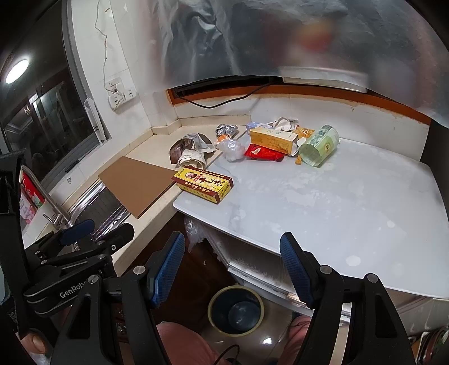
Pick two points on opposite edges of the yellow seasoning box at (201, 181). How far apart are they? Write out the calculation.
True size: about 6.0 cm
Opposite edges: (196, 195), (207, 170)
Apparent size = sqrt((207 - 196)^2 + (195 - 170)^2) = 27 px
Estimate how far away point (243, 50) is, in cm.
36.8
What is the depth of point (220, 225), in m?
0.299
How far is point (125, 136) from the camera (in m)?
0.741
